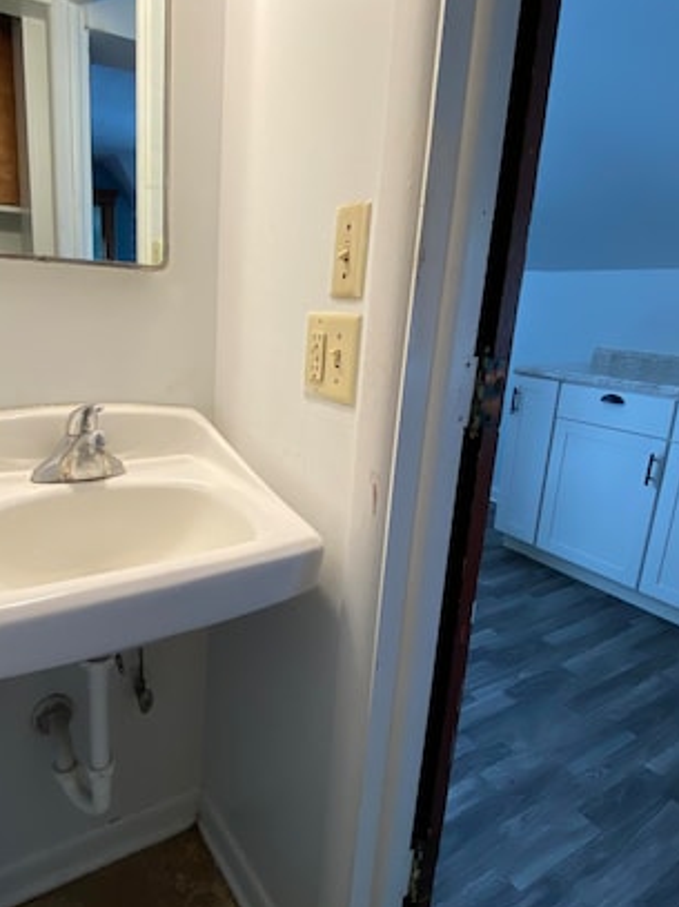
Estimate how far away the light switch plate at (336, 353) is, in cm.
77.9
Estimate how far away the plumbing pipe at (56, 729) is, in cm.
105.1
